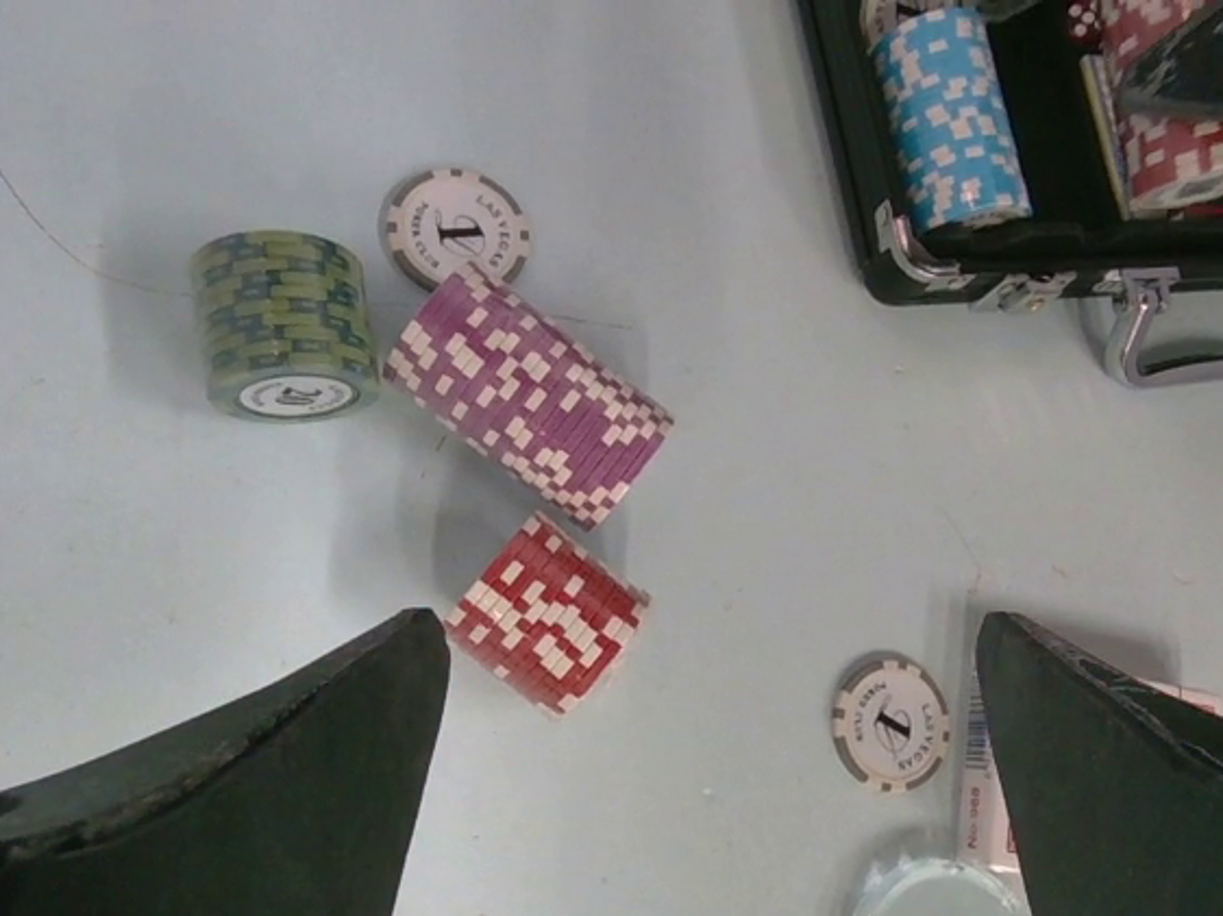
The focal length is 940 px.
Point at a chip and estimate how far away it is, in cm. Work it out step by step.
Position in the image: (458, 227)
Edges: (383, 232), (528, 220)
Apparent size = √((528 - 383)² + (232 - 220)²) = 145 px
Actual size ≈ 4.2 cm
Distance from the camera = focal length · actual size / apparent size = 940 · 4.2 / 145 = 27.2 cm
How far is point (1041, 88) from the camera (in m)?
0.331
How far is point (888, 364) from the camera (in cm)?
31.7
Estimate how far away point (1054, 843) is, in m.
0.116
